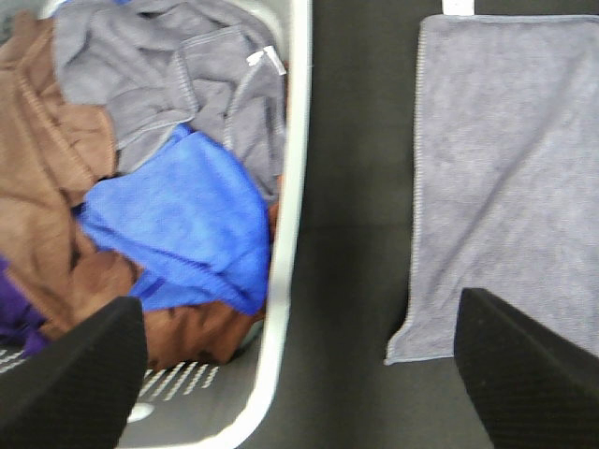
[request] Which is further into the scene, point (237,370) or point (308,164)? Return JSON.
[reply] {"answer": "point (308,164)"}
[request] Which is further into the scene, point (174,28) or point (591,204)? Return JSON.
[reply] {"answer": "point (591,204)"}
[request] Depth reading at point (395,385), in cm? Roughly is fine. Return JSON.
[reply] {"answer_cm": 41}
